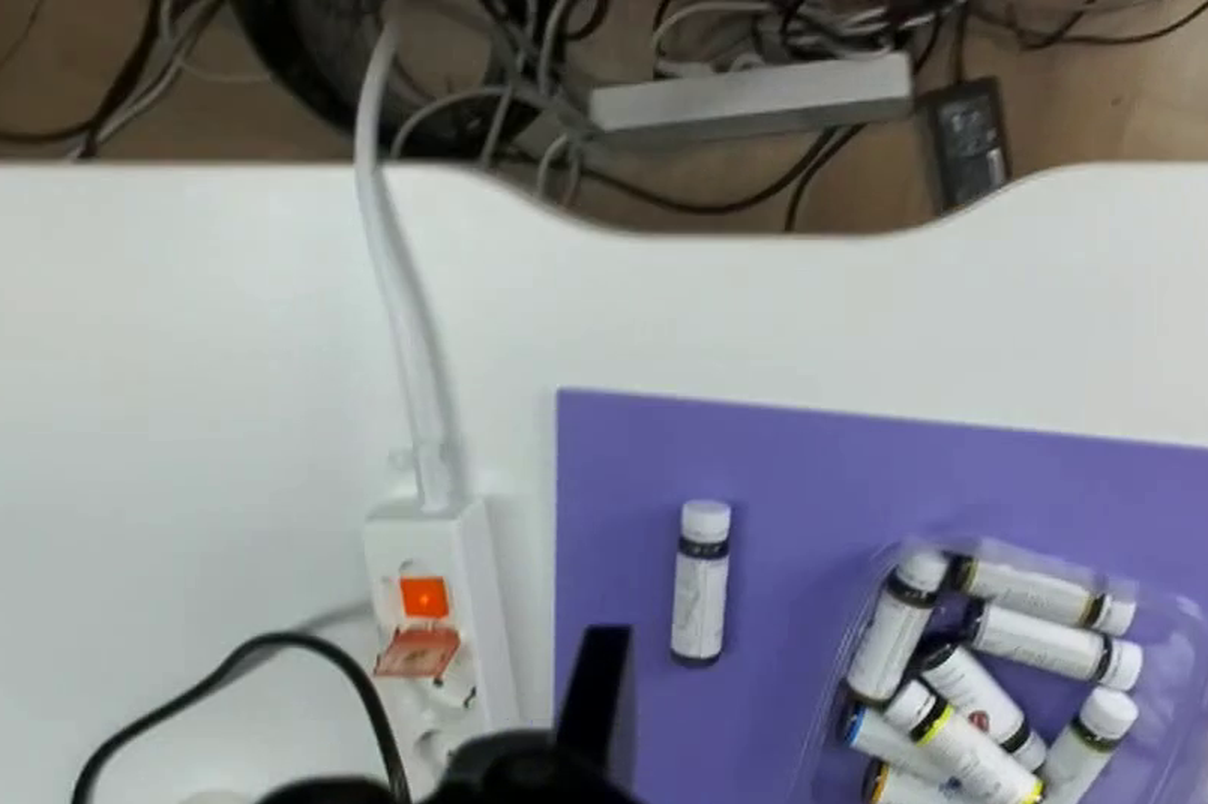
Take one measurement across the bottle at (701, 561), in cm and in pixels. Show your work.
True size ≈ 8.1 cm
Edge pixels: (694, 666), (706, 500)
Apparent size = √((706 - 694)² + (666 - 500)²) = 166 px
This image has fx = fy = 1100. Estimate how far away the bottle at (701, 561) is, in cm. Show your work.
Distance from the camera = focal length × true size / apparent size = 1100 × 8.1 / 166 = 53.7 cm
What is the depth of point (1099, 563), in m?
0.502
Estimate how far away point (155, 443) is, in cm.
54.4
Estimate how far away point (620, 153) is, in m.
1.154
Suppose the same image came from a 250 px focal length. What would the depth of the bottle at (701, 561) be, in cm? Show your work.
Distance from the camera = focal length × true size / apparent size = 250 × 8.1 / 166 = 12.2 cm
